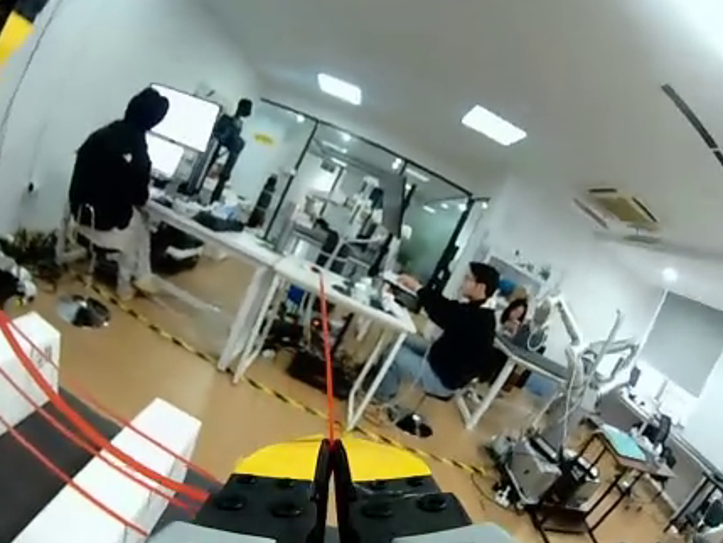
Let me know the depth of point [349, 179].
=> Roughly 17.7 ft.
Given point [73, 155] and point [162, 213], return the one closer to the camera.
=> Point [162, 213].
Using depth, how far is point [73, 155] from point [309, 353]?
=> Roughly 8.6 ft.
